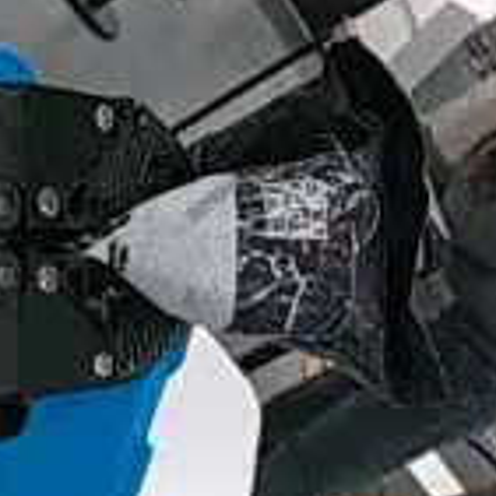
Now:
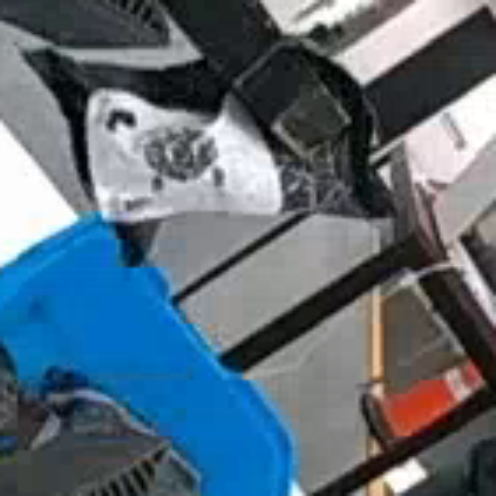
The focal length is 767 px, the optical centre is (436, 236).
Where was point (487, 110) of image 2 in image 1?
out of view
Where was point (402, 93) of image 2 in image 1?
out of view
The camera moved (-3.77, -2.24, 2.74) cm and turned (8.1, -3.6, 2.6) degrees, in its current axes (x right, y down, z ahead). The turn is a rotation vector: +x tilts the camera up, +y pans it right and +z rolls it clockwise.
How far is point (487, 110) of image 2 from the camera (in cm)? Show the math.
Same point in image 1: out of view, so can't triangulate
Depth by eye ≈ 758.4 cm
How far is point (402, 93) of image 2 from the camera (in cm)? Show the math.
Same point in image 1: out of view, so can't triangulate
Depth by eye ≈ 748.7 cm
